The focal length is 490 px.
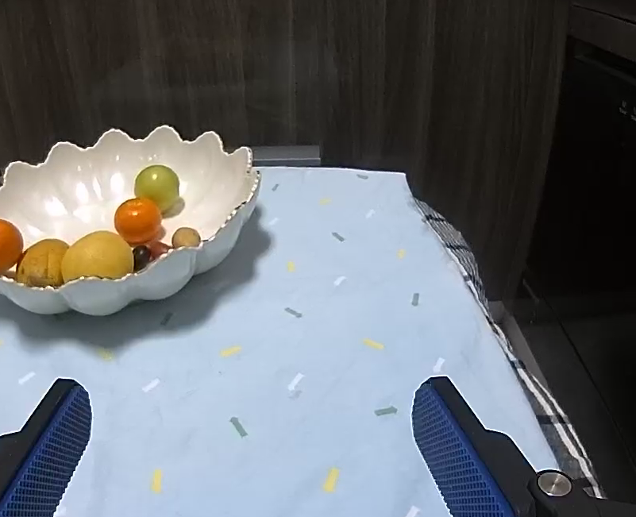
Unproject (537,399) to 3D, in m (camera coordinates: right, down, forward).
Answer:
(0.150, 0.094, 0.299)

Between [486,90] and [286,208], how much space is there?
17.66 inches

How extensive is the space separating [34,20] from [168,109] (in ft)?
0.891

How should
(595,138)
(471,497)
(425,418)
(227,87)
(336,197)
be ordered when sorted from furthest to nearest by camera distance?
(227,87) → (595,138) → (336,197) → (425,418) → (471,497)

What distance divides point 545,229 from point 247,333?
2.135 feet

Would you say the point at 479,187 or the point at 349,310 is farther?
the point at 479,187

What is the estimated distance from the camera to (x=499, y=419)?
278 millimetres

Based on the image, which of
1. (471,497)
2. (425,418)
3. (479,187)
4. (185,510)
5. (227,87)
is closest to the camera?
(471,497)

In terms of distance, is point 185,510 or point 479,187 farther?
point 479,187

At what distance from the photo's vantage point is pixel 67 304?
12.53 inches

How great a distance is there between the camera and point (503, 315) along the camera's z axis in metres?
0.970

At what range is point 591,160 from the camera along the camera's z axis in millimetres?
643

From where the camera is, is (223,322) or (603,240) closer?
(223,322)

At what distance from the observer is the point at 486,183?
837mm

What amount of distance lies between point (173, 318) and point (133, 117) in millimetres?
486

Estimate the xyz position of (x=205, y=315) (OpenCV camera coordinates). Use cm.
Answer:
(-8.6, 4.4, 36.7)

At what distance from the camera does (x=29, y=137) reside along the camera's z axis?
71.7cm

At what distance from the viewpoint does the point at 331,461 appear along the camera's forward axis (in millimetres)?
262

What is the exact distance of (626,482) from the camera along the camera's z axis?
54.4 cm

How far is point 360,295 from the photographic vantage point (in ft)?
1.266

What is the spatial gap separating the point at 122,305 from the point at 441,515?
25.3 centimetres

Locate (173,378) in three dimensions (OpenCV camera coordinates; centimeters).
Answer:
(-9.6, 8.1, 31.3)

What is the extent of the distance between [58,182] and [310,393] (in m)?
0.367
